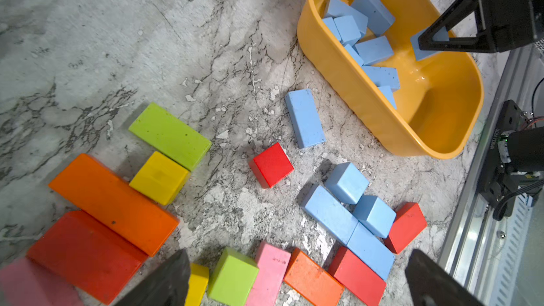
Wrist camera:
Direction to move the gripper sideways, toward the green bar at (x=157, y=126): left.
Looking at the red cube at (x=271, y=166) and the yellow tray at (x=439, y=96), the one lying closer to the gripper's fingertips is the red cube.
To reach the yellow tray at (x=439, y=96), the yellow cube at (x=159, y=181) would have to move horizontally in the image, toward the right.
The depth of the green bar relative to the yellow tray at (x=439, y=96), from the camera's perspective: closer.
